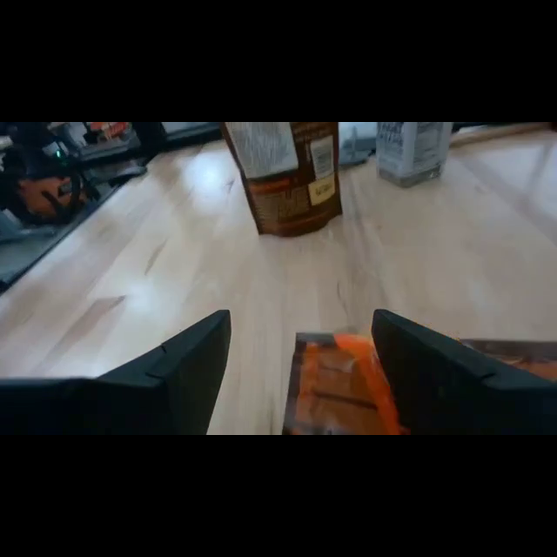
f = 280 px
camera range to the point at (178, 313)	7.0 in
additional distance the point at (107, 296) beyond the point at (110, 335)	1.2 in
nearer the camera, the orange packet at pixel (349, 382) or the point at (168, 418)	the point at (168, 418)
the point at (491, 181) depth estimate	8.4 in
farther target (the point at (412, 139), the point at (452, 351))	the point at (412, 139)
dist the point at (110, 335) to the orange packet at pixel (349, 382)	5.9 in
